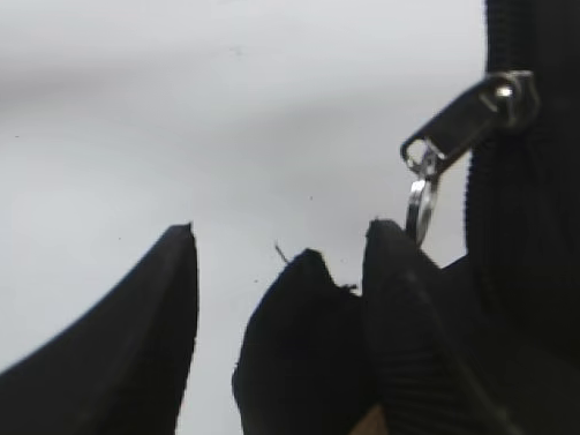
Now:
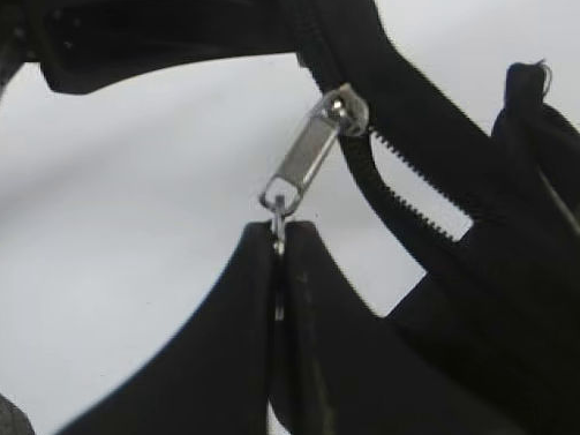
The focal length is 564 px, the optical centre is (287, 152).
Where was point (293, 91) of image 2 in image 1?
[317, 68]
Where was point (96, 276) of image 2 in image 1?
[65, 195]
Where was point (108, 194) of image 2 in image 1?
[99, 116]
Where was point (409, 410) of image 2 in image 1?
on the gripper
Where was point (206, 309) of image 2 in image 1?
on the gripper
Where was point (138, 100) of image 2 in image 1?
[154, 31]
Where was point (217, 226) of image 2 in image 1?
[204, 181]
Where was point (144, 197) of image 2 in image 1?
[136, 130]
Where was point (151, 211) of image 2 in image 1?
[139, 146]
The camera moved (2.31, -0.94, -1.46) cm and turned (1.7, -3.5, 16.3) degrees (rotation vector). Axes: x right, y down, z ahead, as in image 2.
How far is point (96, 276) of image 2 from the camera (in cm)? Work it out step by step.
Same point in image 1: (65, 195)
Lens distortion: small
With the camera's turn undone = (65, 195) rotated by (-1.7, 3.5, -16.3) degrees = (125, 265)
Parallax in x = 125 - 96 = 29 px
Pixels from centre = 125 - 287 = -162 px
Depth = (focal length * move right - pixels from centre * move ahead) / parallax = (564 * 2.31 - (-162) * (-1.46)) / 29 = (1302.84 - 236.52) / 29 = 1066.32 / 29 = 36.8 cm
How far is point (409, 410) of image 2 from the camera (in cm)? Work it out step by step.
Same point in image 1: it moves with the camera, so can't triangulate
Estimated depth ~ 6.0 cm
